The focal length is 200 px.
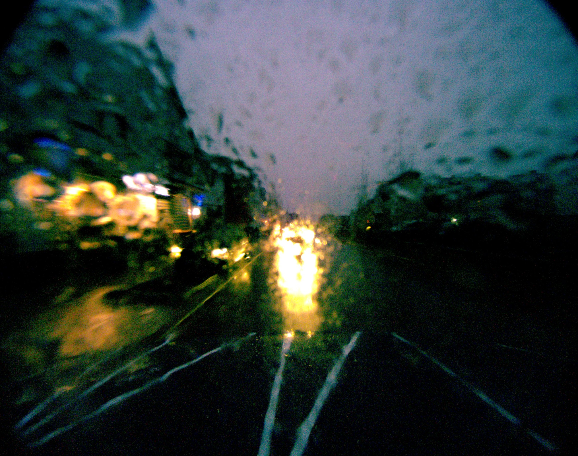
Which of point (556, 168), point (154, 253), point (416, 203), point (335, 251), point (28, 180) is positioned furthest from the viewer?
point (416, 203)

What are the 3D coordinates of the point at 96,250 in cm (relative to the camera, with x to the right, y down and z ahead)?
(-642, 67, 674)

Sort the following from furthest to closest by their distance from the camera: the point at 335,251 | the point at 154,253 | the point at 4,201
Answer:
the point at 335,251, the point at 154,253, the point at 4,201

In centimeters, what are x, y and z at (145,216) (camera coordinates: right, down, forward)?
(-678, -64, 954)

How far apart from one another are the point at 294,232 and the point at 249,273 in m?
7.79

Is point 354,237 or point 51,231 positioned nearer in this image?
point 51,231

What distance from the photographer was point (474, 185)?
2632 cm

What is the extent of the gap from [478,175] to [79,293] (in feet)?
138

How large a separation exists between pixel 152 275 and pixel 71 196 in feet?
26.7

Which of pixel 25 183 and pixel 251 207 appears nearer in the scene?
pixel 25 183

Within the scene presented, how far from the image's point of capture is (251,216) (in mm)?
33030

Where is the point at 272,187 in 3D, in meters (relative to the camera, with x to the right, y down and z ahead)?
(-2.77, -6.80, 32.54)

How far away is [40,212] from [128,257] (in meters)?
2.26

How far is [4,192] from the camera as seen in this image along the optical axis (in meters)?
4.82

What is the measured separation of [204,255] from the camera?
6213mm

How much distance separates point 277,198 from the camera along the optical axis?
32.9 m

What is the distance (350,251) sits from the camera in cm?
1190

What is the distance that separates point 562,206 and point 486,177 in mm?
16042

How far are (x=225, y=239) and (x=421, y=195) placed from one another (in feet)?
144

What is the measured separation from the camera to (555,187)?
50.9 feet

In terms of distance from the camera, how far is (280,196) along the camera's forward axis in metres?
32.3

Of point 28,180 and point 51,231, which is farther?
point 51,231

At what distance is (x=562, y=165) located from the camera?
48.7 feet
